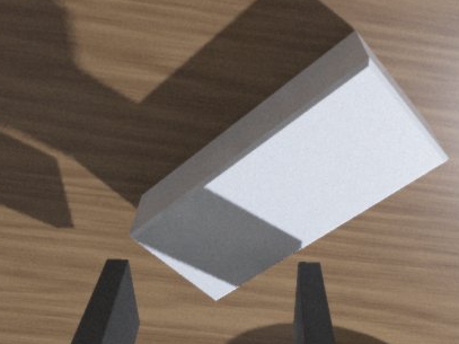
(1) Left or right: which way must the jaws travel to line up with the block? Reply in plain English.
Solution: I'd say right.
